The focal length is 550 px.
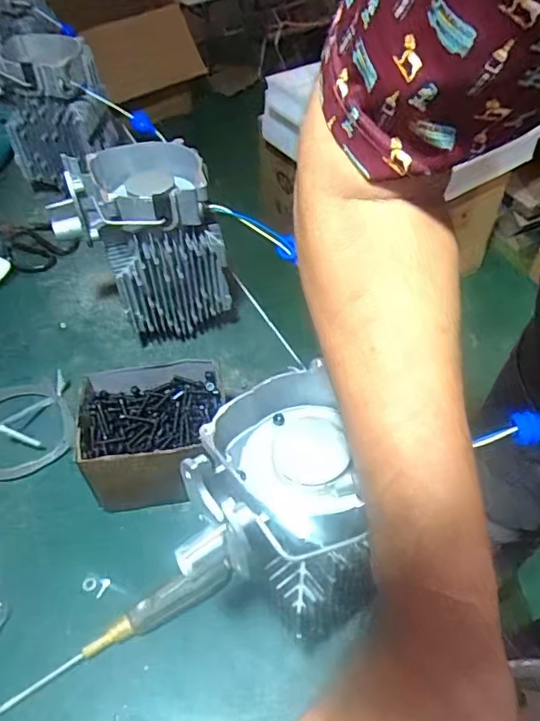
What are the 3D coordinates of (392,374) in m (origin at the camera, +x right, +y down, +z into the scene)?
(0.058, 0.007, 0.263)

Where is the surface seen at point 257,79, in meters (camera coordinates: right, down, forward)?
(-0.052, -1.215, 2.394)

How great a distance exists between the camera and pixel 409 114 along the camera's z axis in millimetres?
225

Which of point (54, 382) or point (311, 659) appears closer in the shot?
point (311, 659)

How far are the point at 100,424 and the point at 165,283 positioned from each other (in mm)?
168

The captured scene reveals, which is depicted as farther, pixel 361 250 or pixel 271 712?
pixel 271 712

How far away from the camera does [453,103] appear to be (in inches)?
8.32

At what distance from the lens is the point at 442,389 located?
262mm

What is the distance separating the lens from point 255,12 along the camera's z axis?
8.229 feet

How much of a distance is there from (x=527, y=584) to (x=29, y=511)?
0.984 meters

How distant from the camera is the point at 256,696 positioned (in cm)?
43.7

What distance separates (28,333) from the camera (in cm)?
68.3

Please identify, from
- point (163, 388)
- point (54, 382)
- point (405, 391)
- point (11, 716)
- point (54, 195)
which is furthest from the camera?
point (54, 195)

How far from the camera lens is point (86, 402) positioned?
52.7cm

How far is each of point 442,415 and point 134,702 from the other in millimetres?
353

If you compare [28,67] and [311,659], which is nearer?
[311,659]

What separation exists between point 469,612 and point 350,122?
8.79 inches

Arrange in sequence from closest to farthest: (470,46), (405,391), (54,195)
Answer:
(470,46), (405,391), (54,195)

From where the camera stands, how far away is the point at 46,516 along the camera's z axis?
0.535 metres

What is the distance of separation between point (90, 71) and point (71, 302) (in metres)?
0.333

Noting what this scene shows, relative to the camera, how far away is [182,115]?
7.787 feet

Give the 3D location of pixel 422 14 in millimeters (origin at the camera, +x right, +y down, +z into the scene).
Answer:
(54, -122, 196)

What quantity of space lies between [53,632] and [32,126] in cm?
63.2
